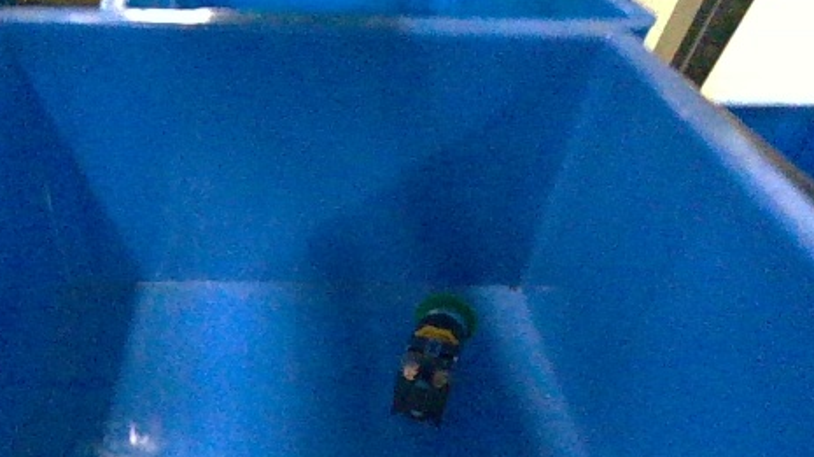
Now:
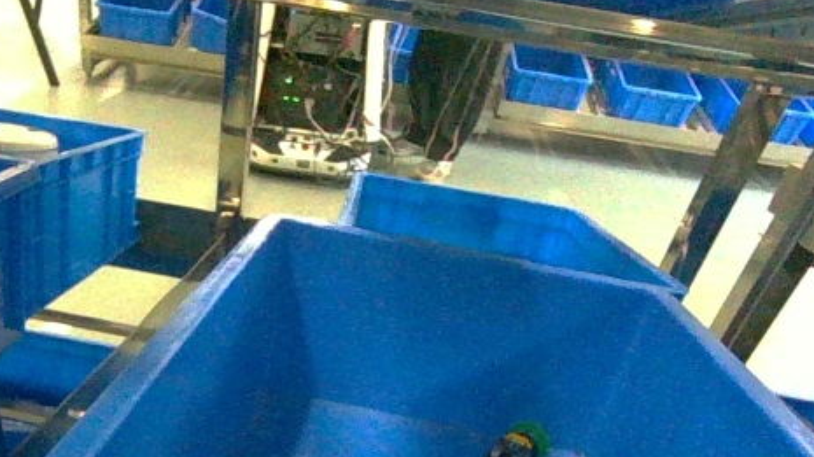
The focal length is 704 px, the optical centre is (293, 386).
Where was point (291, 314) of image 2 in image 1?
[67, 169]
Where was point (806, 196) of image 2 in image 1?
out of view
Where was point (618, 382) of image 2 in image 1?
[563, 183]
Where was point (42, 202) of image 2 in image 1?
out of view
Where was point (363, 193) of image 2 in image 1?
out of view
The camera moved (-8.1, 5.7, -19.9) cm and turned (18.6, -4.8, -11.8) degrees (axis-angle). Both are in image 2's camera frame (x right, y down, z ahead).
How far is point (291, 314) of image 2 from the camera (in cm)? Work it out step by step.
Match in image 1: (67, 169)
Lens distortion: small
Corrected for the turn = (67, 169) rotated by (-18.6, 4.8, 11.8) degrees = (163, 372)
Disparity in x = 163 - 291 = -128 px
Pixels from centre = 163 - 293 = -130 px
Depth = (focal length * move right - pixels from centre * move ahead) / disparity = (704 * (-8.1) - (-130) * (-19.9)) / (-128) = (-5702.4 - 2587) / (-128) = -8289.4 / (-128) = 64.8 cm
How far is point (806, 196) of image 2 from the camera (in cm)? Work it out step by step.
Match in image 1: out of view, so can't triangulate
Depth: about 86.2 cm
